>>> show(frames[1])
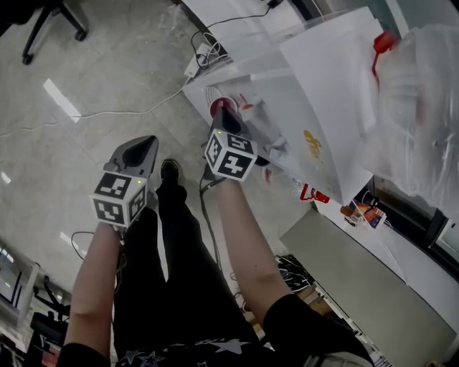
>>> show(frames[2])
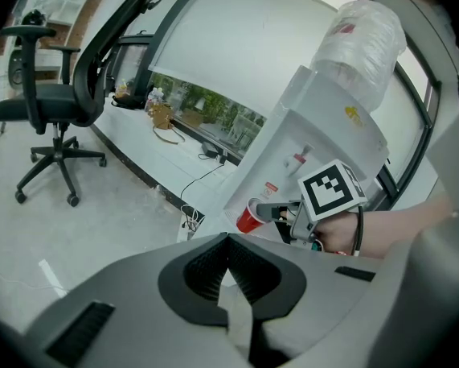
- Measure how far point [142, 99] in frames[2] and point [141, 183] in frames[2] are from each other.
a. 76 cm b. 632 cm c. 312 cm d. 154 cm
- a
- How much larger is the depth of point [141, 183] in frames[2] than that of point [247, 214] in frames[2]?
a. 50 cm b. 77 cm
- a
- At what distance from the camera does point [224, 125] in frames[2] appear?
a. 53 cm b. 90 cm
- b
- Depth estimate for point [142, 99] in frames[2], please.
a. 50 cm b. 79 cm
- b
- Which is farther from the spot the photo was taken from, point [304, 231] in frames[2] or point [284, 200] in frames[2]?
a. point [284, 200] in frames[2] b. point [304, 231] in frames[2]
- a
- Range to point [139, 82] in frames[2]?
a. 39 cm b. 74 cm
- b
